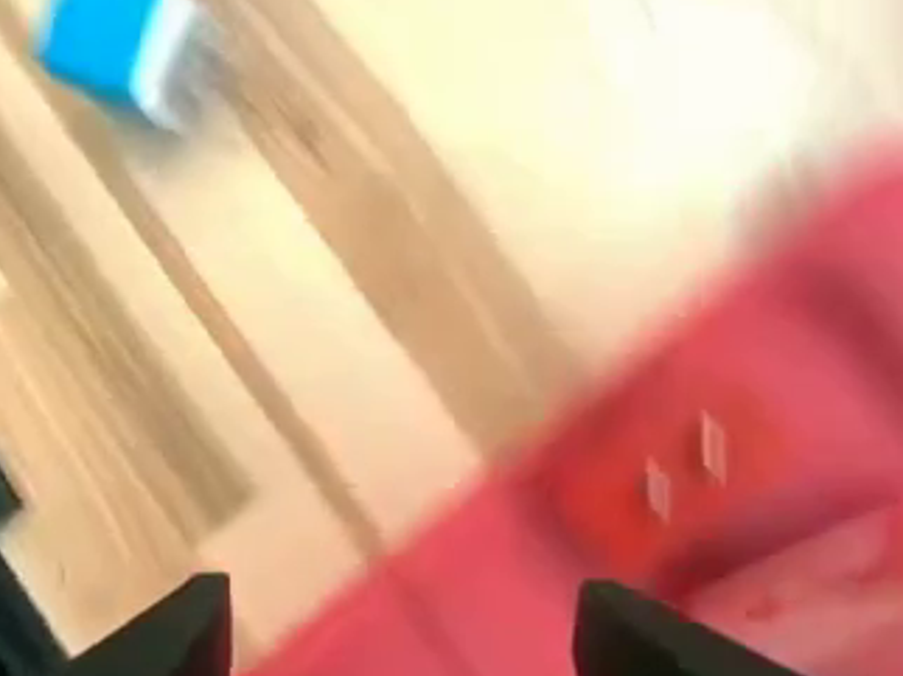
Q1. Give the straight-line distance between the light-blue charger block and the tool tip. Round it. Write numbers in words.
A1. Twenty centimetres

